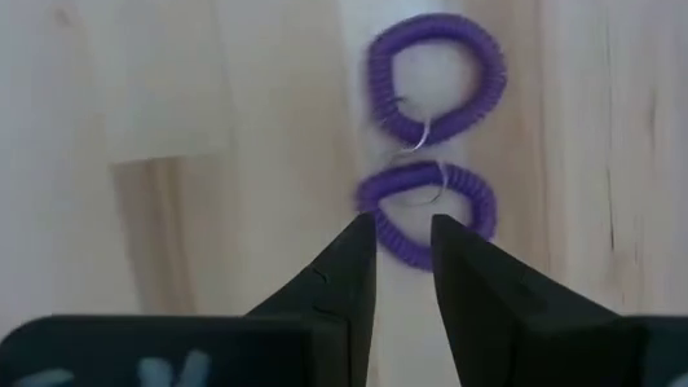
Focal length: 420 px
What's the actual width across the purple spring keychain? 53 mm
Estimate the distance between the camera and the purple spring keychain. 156 mm
